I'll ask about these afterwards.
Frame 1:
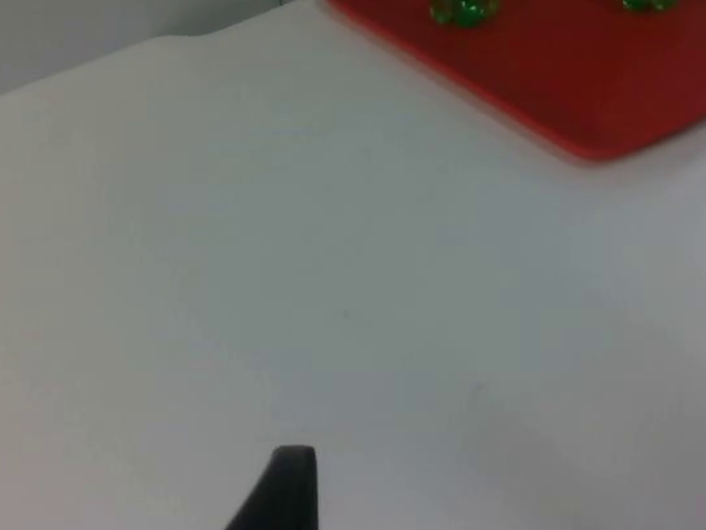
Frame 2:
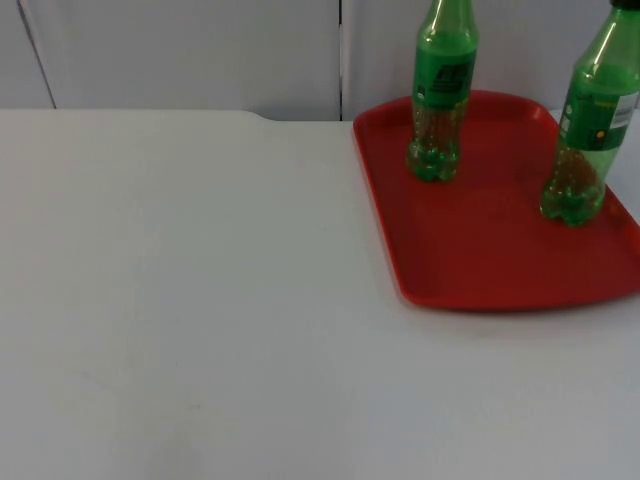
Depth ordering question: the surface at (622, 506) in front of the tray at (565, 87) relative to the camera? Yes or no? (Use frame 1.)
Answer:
yes
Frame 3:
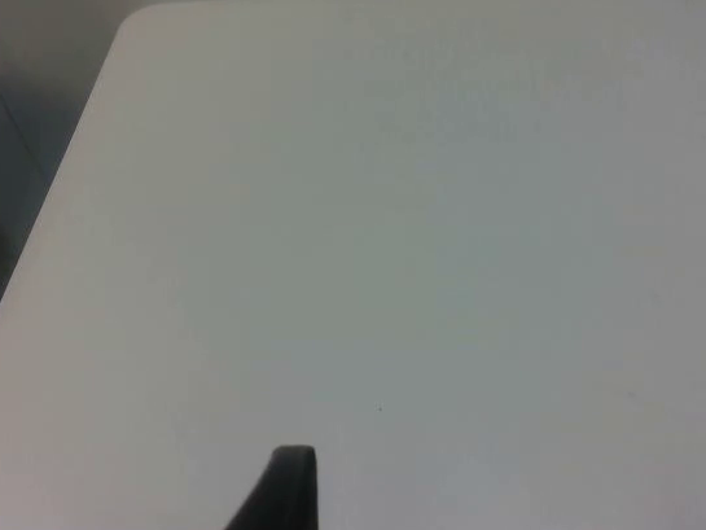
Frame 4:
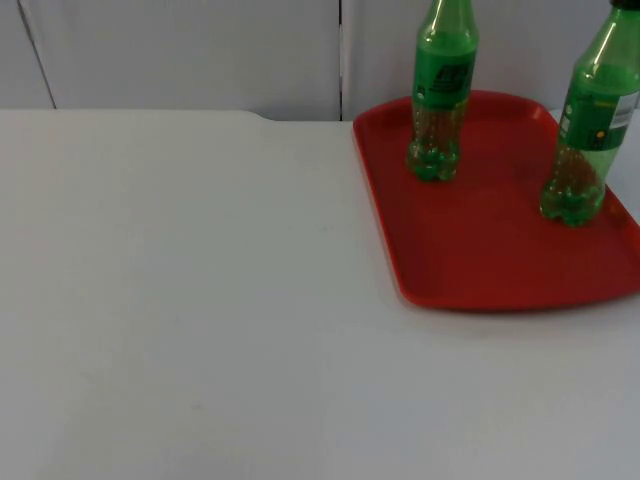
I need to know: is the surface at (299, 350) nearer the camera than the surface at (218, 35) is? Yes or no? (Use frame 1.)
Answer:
yes
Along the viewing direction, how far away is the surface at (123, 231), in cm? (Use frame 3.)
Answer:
57.0 cm
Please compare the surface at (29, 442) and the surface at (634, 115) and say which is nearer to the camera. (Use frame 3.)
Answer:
the surface at (29, 442)
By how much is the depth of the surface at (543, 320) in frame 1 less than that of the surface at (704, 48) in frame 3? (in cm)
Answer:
15.9 cm
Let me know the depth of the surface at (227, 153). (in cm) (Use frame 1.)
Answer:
62.1 cm
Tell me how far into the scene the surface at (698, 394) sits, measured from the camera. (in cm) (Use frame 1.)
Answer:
44.5 cm
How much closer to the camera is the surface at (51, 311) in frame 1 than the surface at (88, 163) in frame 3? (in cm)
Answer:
9.8 cm
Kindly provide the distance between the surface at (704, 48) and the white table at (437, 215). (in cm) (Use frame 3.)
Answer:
27.6 cm
